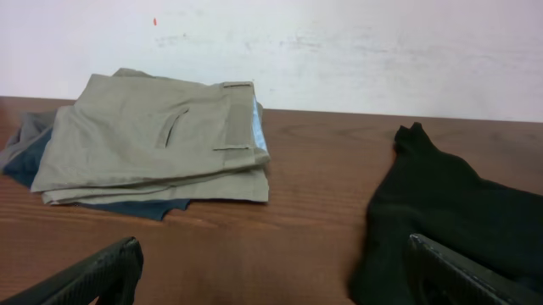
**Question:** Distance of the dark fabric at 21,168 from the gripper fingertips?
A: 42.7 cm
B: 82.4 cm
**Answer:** A

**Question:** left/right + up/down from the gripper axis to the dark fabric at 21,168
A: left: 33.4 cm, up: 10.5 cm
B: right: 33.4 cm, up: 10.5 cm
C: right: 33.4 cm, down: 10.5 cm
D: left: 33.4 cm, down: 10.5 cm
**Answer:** D

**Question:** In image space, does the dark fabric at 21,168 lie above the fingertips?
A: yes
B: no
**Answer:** A

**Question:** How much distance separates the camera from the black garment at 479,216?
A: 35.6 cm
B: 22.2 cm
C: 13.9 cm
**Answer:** A

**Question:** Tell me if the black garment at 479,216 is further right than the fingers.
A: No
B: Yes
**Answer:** B

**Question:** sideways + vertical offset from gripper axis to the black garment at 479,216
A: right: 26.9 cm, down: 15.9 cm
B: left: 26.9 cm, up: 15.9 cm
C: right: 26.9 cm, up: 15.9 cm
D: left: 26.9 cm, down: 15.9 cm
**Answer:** A

